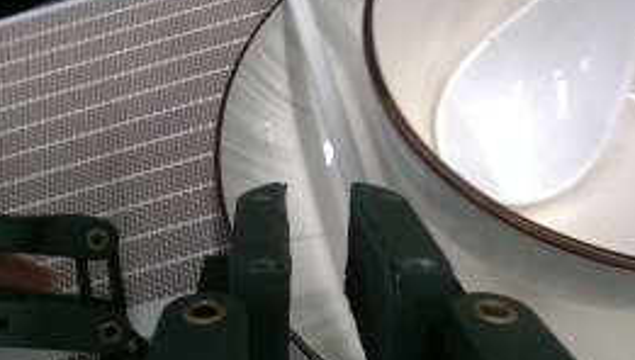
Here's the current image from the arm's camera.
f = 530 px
the white chopstick located at [319, 88] distance from viewpoint (inches): 6.8
closest between the brown-rimmed plate located at [271, 135] and the spot at pixel [117, 349]: spot at pixel [117, 349]
farther of the spot at pixel [156, 52] and the spot at pixel [263, 302]: spot at pixel [156, 52]
line length the brown-rimmed plate located at [271, 135] to the white chopstick located at [319, 88] (inches): 0.8
greater camera distance (the spot at pixel [512, 45], the spot at pixel [69, 283]): spot at pixel [69, 283]
foreground pick, the spot at pixel [222, 115] vs the spot at pixel [502, 319]: spot at pixel [502, 319]
the spot at pixel [512, 45] to the spot at pixel [222, 115] straight line (inches): 3.3
